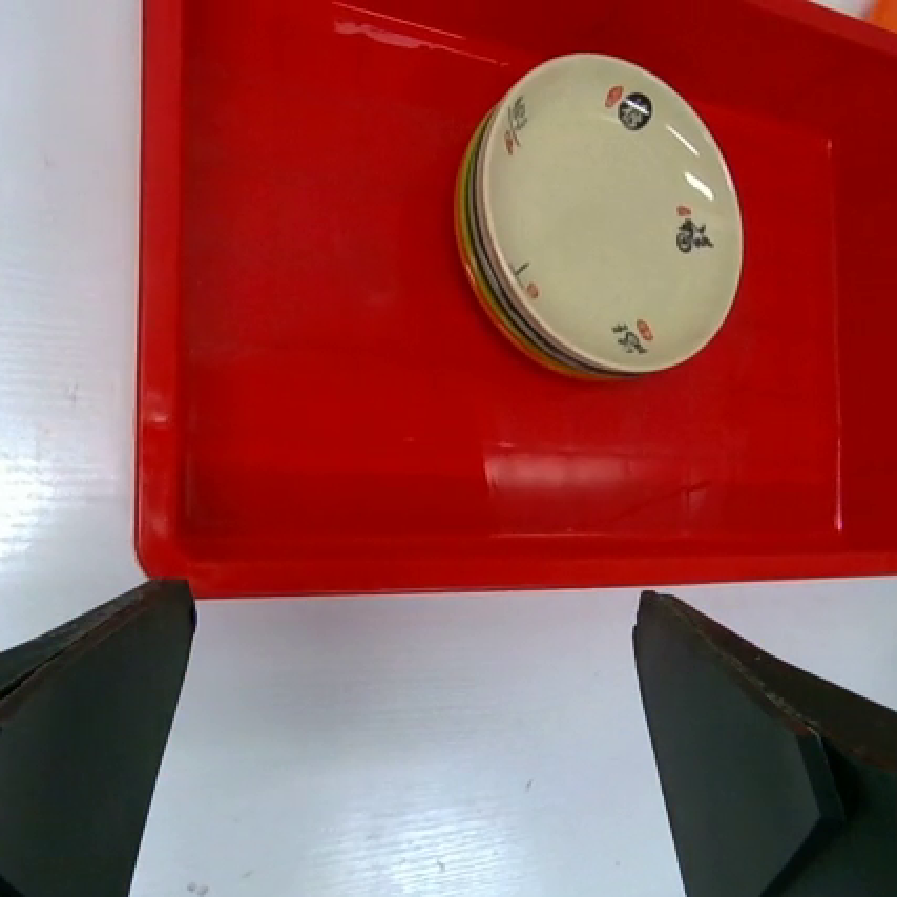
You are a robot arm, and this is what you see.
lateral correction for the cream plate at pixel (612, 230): right
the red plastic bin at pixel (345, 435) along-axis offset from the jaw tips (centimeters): 18.5
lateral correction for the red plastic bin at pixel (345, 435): left
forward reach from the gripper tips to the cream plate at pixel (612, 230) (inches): 11.2
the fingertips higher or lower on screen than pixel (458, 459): lower
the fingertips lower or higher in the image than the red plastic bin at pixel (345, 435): lower
